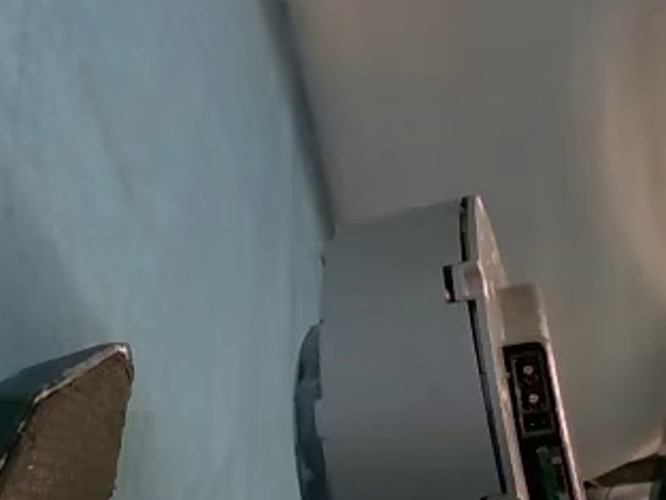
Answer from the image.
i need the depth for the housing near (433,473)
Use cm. ~10.2 centimetres.
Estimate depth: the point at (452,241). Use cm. ~11.8 centimetres.
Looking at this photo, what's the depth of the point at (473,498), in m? ~0.102 metres.
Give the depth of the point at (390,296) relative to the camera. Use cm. ~11.3 centimetres.
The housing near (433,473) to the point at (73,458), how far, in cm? ~4.2 centimetres.
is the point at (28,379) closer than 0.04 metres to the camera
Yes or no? No.
